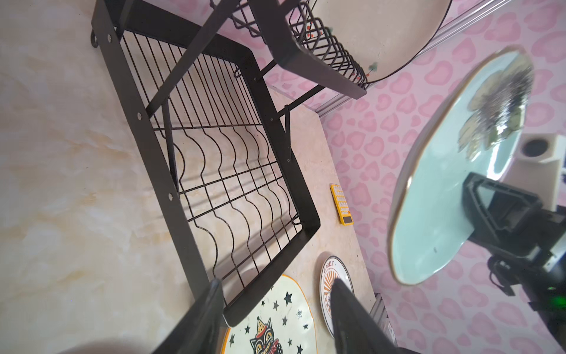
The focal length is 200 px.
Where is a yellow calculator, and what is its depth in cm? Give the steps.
Position in the image: (345, 215)
Edge pixels: (334, 184), (347, 224)
Size in pixels = sqrt((347 - 334)**2 + (224 - 184)**2) = 42 px
True size ~ 14.1 cm
Distance from the camera = focal length * true size / size in pixels = 200 * 14.1 / 42 = 67.1 cm
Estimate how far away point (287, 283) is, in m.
0.38
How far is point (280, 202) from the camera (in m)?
0.45
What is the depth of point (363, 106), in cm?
79.7
